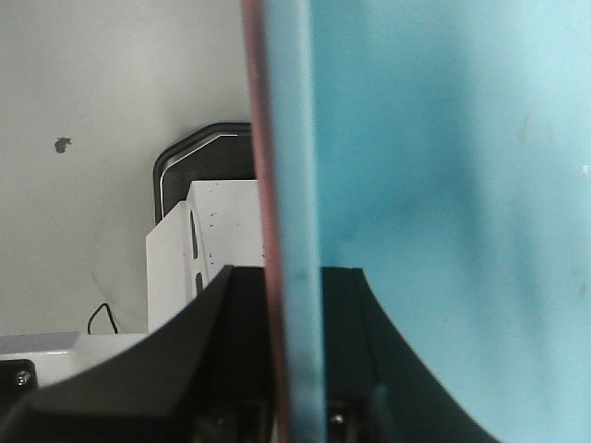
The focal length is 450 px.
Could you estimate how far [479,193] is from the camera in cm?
18.2

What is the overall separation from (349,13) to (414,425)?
0.14 m

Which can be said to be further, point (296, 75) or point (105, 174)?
point (105, 174)

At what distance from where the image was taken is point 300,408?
7.6 cm

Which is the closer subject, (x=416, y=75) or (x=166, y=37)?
(x=416, y=75)

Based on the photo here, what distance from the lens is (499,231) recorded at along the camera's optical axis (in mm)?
184

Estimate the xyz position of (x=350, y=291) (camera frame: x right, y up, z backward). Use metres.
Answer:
(0.015, -0.021, -0.105)

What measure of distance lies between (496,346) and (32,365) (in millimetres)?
391

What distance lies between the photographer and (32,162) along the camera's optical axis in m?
0.95

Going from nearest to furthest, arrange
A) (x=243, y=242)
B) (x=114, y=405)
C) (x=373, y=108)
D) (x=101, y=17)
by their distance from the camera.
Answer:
(x=114, y=405) → (x=373, y=108) → (x=243, y=242) → (x=101, y=17)

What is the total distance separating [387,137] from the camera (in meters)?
0.17

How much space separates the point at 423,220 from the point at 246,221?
1.964 ft

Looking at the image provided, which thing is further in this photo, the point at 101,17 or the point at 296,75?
the point at 101,17

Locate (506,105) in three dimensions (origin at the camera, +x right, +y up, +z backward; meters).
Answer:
(0.088, 0.038, -0.183)

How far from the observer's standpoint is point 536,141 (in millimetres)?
186

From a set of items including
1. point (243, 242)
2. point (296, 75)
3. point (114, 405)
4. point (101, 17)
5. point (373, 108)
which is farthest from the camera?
point (101, 17)

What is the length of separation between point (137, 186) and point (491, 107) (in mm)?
898

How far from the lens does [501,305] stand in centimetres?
18.5

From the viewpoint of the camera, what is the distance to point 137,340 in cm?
53.6

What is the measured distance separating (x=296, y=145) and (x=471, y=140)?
12.1cm

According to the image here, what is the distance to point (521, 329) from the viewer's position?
18.6cm

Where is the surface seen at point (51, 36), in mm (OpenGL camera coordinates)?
(-463, 326, -906)

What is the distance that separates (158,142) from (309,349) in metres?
0.94
